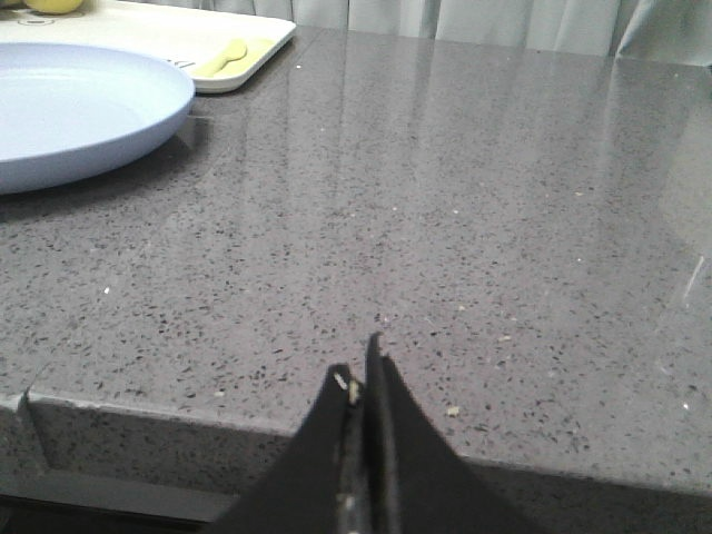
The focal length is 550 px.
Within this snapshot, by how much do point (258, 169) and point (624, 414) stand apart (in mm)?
236

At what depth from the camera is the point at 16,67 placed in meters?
0.412

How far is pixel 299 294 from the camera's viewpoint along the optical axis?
0.235 metres

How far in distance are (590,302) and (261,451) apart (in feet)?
0.517

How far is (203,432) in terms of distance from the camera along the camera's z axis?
17.9cm

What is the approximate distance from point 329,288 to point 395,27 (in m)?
0.558

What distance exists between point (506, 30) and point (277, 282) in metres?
0.581

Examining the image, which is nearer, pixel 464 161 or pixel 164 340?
pixel 164 340

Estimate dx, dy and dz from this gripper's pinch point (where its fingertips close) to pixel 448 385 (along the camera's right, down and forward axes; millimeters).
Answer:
(32, 15, 80)

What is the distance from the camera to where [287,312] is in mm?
224

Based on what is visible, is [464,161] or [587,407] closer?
[587,407]

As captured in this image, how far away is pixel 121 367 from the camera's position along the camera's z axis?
0.632 ft

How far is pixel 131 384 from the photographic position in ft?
0.612

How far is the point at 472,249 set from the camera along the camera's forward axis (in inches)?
10.90

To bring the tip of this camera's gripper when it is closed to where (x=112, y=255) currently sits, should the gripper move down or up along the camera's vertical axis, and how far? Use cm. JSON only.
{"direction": "up", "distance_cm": 3.1}

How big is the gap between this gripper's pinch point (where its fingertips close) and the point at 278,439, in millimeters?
71

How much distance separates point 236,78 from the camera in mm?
446

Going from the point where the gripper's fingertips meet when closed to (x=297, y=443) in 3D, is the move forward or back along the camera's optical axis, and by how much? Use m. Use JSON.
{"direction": "back", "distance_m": 0.035}

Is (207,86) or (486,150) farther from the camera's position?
(207,86)

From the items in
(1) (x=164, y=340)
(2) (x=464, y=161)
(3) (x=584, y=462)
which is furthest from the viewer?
(2) (x=464, y=161)

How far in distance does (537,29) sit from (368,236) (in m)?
0.536

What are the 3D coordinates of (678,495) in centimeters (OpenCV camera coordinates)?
(10.0, 7.4, 17.0)

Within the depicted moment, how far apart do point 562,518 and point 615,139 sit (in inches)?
13.33

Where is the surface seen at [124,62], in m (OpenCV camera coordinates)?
(-0.172, -0.144, 0.417)

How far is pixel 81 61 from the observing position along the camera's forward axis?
422 millimetres

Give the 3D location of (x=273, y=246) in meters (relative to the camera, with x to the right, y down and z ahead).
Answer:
(-0.038, -0.004, 0.265)

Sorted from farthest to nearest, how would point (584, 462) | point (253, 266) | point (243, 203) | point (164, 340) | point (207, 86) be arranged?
point (207, 86), point (243, 203), point (253, 266), point (164, 340), point (584, 462)
